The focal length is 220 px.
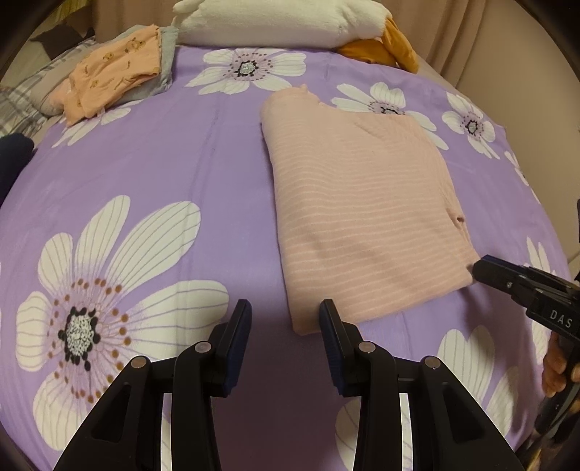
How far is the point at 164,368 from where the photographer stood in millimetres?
67

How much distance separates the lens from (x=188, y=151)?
0.210 metres

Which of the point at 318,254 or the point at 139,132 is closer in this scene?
the point at 318,254

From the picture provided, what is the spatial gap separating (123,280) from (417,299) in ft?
0.693

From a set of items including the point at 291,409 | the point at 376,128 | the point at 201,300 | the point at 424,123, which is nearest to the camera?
the point at 291,409

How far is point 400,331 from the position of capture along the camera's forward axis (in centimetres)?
13.5

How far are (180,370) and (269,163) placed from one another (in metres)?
0.195

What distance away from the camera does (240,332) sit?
91mm

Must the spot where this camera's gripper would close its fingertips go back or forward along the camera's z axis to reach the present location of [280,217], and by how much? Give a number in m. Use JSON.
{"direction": "forward", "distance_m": 0.022}

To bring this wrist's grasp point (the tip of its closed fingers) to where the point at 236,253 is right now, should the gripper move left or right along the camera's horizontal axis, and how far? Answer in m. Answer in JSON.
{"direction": "left", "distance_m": 0.036}

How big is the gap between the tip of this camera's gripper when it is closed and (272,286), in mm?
20

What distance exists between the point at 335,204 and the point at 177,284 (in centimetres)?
12.1

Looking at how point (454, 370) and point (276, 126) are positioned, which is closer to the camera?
point (454, 370)

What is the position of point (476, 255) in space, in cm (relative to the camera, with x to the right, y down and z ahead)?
(17.6, 0.7, 15.5)

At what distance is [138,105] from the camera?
286 millimetres

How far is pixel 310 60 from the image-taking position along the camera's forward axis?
0.345 meters

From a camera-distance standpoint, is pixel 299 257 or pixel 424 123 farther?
pixel 424 123

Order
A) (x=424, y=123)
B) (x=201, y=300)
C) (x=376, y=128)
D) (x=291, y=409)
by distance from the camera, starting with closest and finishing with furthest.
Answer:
1. (x=291, y=409)
2. (x=201, y=300)
3. (x=376, y=128)
4. (x=424, y=123)

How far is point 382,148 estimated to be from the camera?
0.631ft

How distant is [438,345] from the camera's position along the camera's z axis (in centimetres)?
13.2

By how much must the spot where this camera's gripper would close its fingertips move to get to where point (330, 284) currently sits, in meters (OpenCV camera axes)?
(0.025, -0.013, 0.001)

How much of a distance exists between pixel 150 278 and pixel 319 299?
11.7cm

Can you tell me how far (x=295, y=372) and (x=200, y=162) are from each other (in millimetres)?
203

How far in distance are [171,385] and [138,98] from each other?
1.662 ft

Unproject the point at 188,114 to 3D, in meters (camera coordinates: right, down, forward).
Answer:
(-0.145, -0.193, 0.257)

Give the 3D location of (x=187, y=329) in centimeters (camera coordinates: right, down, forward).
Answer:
(-6.3, 5.0, 12.2)

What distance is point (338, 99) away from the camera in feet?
1.065
